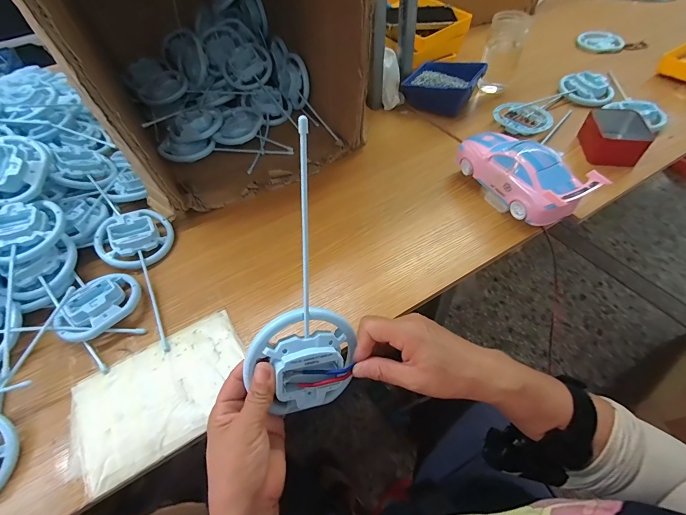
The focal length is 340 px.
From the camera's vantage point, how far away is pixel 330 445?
1032mm

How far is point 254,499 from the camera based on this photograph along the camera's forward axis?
0.830ft

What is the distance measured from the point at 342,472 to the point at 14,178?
39.97 inches

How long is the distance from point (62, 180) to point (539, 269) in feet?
4.739

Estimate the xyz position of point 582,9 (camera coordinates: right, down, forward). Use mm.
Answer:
(700, -724, 986)

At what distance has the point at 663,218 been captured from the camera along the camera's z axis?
1.351 m

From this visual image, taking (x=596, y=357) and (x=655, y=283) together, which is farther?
(x=655, y=283)

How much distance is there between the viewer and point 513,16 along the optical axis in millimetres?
631

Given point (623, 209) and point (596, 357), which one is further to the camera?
point (623, 209)

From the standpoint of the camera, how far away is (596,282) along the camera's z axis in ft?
4.094

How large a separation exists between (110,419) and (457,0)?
3.619 feet

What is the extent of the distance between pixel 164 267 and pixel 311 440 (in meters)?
0.763

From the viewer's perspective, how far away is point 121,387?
16.03 inches

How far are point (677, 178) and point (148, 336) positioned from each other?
1978mm

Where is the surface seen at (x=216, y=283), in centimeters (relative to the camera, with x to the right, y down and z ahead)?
(-18.7, 3.8, 49.9)

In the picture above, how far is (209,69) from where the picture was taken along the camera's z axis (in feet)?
2.420

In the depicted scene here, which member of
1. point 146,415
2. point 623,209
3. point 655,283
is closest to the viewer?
point 146,415

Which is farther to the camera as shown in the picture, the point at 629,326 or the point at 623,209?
the point at 623,209

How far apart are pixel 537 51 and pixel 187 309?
1.251 metres

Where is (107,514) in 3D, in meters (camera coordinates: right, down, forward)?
(-0.654, 0.713, 0.936)

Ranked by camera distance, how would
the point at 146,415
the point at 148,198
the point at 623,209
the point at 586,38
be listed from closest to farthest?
the point at 146,415
the point at 148,198
the point at 586,38
the point at 623,209

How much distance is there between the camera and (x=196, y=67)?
27.56 inches

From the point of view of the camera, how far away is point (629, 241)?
4.326ft
